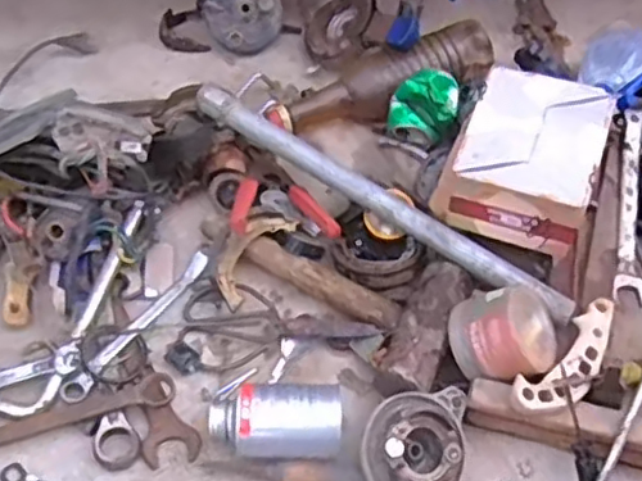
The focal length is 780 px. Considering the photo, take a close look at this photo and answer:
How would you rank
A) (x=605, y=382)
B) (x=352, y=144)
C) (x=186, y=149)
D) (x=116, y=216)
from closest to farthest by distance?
1. (x=605, y=382)
2. (x=116, y=216)
3. (x=186, y=149)
4. (x=352, y=144)

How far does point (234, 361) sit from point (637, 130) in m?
0.509

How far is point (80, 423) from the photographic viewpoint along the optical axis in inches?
27.42

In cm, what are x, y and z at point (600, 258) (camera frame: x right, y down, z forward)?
(28.0, 1.8, 78.8)

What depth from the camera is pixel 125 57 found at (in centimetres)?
98.6

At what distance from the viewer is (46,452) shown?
68.6 cm

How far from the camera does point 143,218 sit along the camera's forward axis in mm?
789

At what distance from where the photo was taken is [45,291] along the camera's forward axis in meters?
0.759

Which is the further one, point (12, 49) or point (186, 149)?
point (12, 49)

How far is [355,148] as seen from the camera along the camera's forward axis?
36.65 inches

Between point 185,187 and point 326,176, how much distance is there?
15.8 cm

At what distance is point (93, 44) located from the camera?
0.978 meters

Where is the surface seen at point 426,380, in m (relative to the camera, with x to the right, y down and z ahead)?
(0.095, 0.126, 0.702)

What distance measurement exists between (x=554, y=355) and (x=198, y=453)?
0.337 meters

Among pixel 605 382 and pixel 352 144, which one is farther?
pixel 352 144

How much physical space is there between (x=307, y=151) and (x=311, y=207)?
0.190 ft

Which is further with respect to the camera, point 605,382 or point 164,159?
point 164,159

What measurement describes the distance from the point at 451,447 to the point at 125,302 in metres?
0.347

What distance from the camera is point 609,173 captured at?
84.7 cm

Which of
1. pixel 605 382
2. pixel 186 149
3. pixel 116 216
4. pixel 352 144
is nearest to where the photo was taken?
pixel 605 382

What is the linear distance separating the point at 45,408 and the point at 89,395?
0.041 m

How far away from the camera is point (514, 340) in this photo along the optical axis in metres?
0.673

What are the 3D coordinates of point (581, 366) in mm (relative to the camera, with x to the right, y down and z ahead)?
(233, 113, 699)
